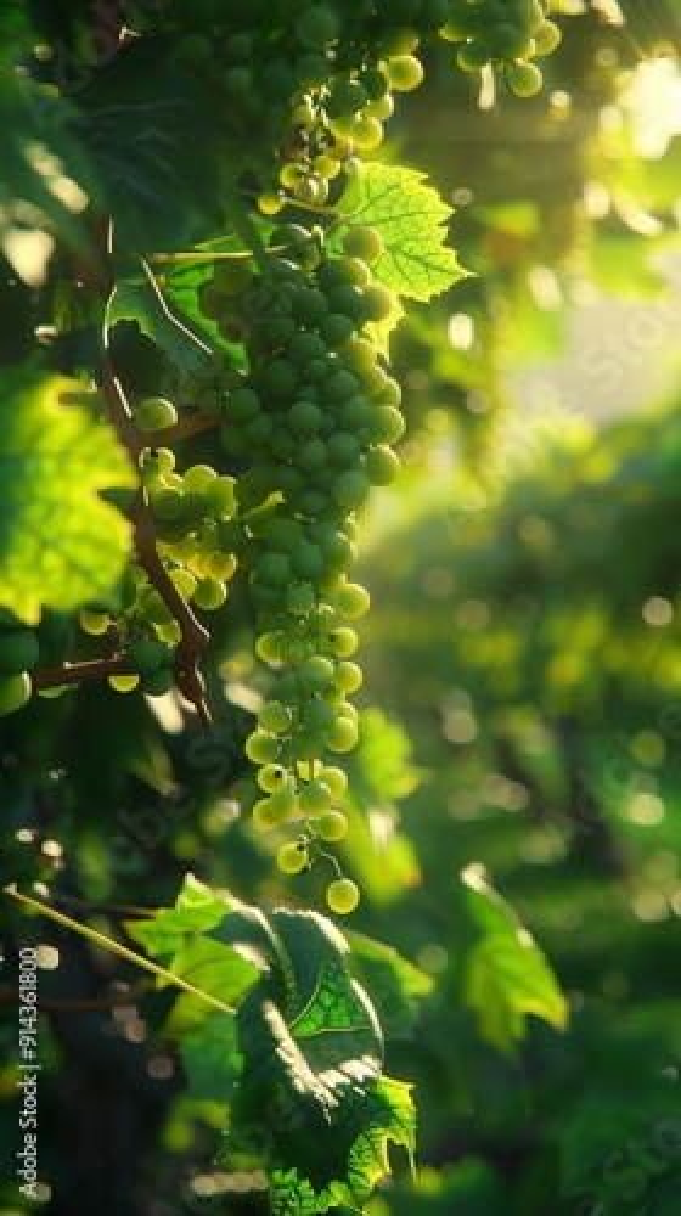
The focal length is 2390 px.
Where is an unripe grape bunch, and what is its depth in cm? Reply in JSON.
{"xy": [302, 502], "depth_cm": 79.5}
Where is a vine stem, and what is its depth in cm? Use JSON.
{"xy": [154, 560], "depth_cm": 77.9}
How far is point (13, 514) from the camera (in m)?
0.631
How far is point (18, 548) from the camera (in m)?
0.633
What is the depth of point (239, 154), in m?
0.734
